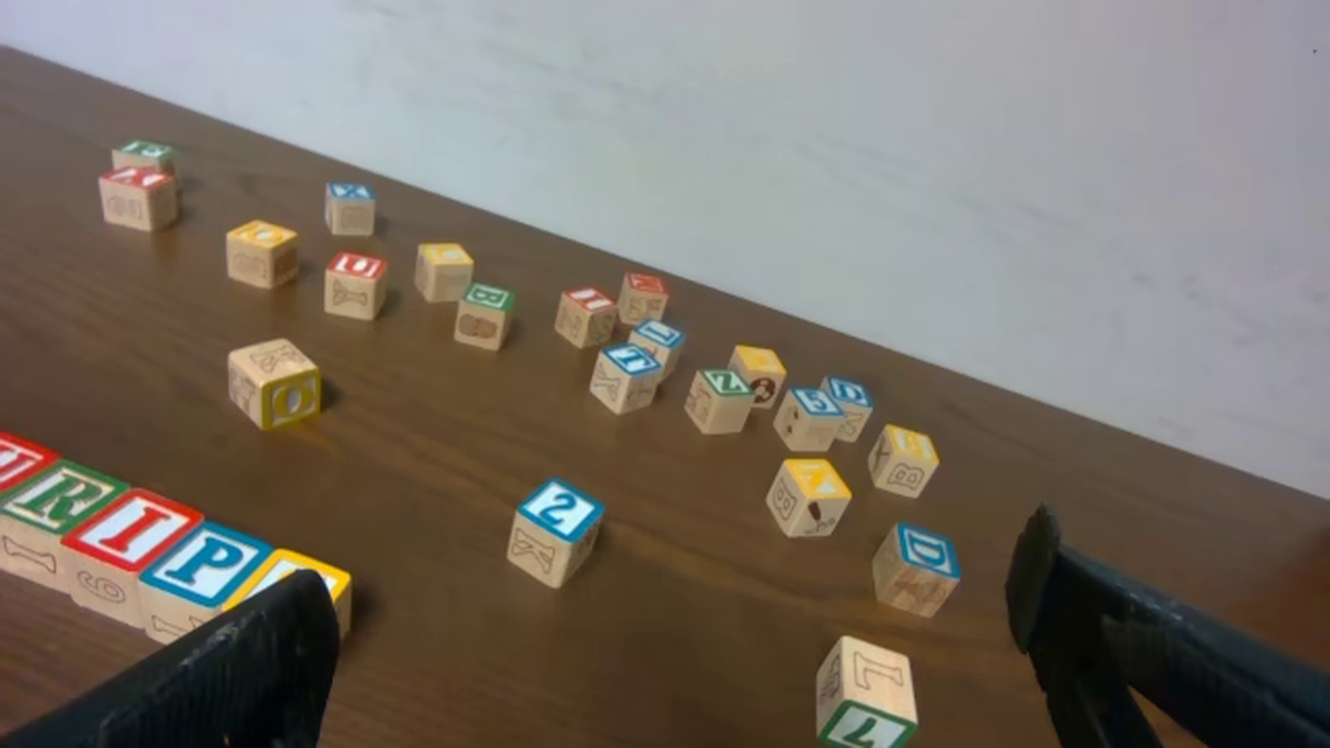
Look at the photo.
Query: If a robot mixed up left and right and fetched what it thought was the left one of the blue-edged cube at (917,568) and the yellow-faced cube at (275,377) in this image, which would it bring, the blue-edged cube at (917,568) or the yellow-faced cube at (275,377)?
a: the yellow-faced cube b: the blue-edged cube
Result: b
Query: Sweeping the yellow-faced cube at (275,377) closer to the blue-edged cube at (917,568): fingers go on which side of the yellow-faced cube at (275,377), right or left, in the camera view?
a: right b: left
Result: b
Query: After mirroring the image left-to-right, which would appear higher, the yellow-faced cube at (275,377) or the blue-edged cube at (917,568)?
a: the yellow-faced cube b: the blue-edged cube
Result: a
